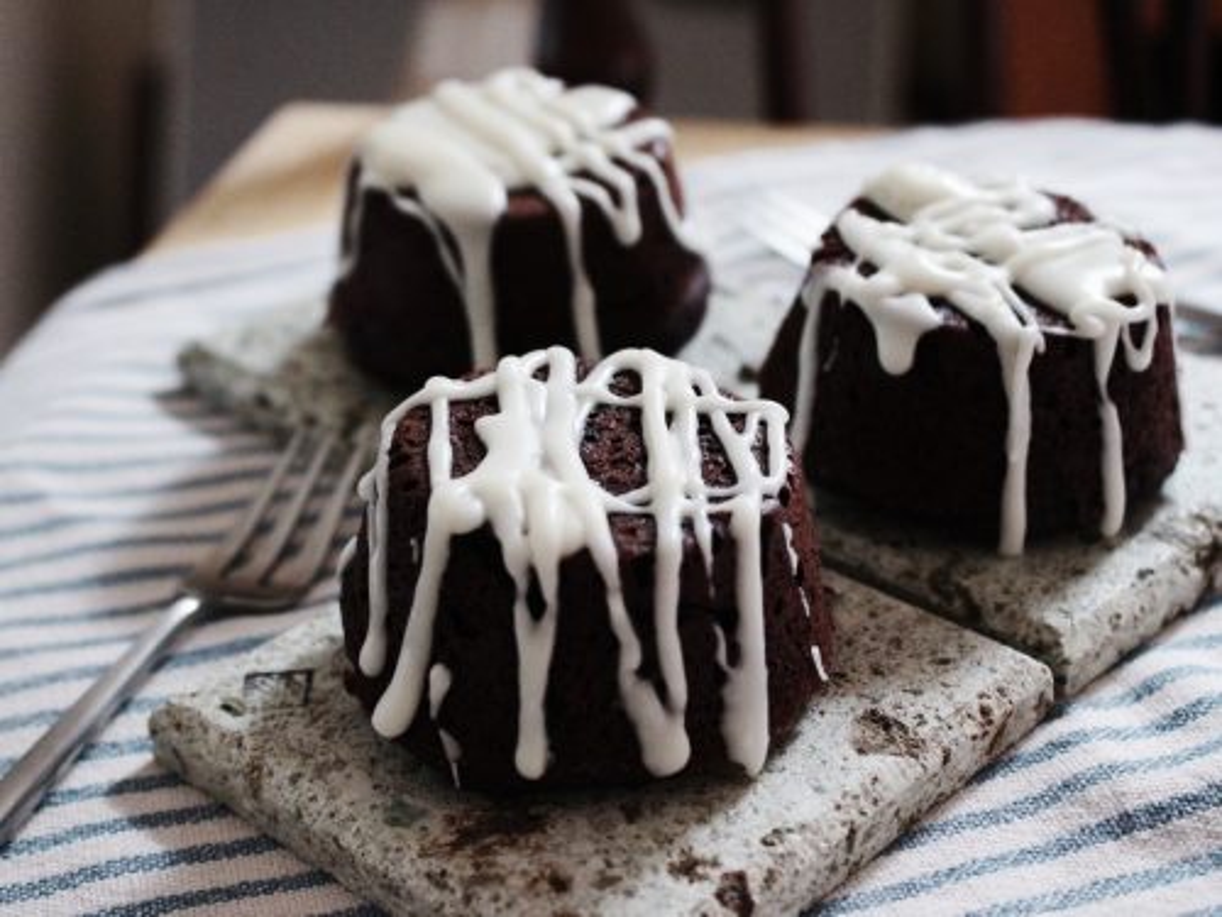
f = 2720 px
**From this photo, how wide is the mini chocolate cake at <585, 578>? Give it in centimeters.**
8.2 cm

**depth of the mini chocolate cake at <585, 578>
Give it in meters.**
0.460 m

